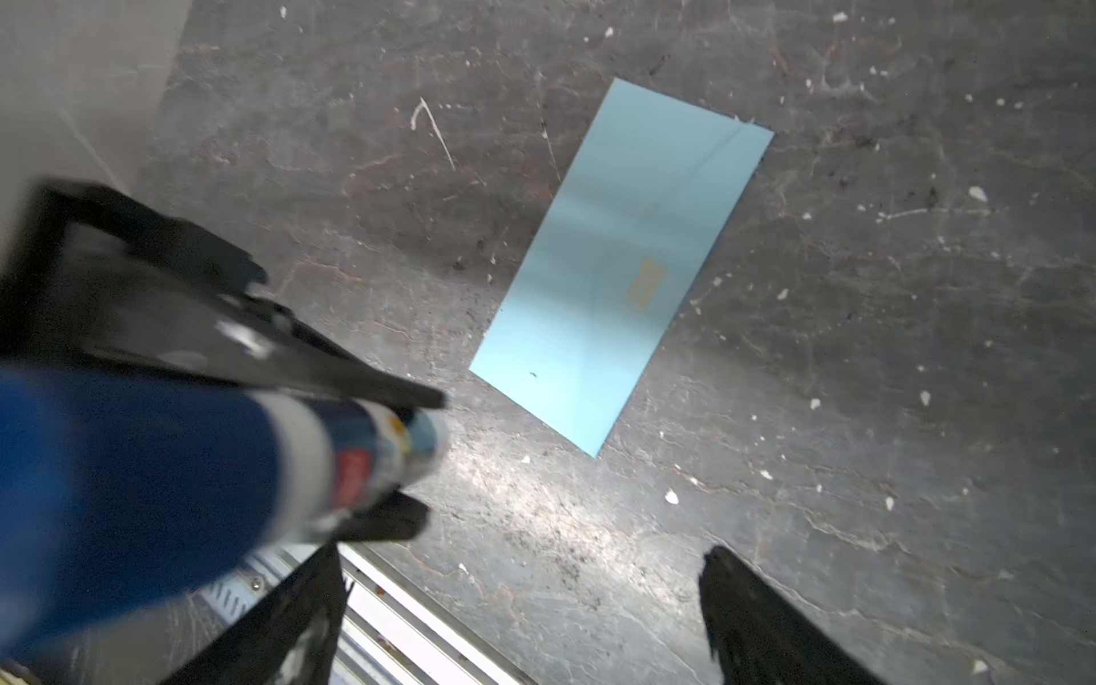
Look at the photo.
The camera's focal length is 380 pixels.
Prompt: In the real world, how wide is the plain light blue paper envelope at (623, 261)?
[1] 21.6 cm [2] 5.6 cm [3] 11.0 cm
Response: 3

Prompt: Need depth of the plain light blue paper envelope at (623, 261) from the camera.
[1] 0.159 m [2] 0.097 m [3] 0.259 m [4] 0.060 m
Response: 3

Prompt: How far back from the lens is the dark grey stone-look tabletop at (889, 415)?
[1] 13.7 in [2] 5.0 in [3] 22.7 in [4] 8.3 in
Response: 4

